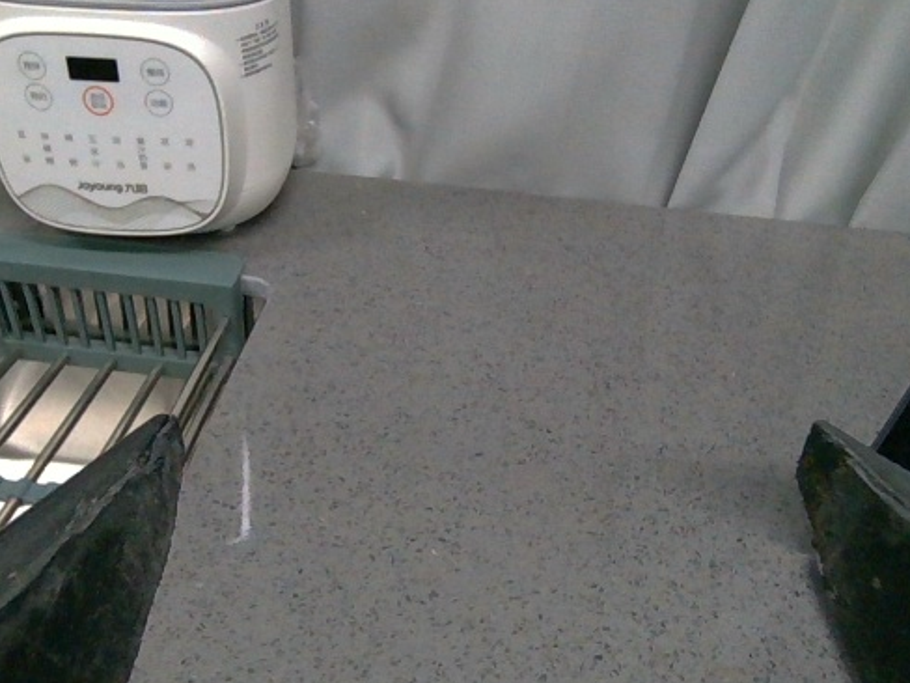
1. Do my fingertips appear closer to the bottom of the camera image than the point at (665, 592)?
no
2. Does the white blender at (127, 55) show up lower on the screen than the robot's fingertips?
no
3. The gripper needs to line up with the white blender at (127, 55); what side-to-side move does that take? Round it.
left: 0.18 meters
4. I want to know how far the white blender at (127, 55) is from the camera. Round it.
0.44 meters
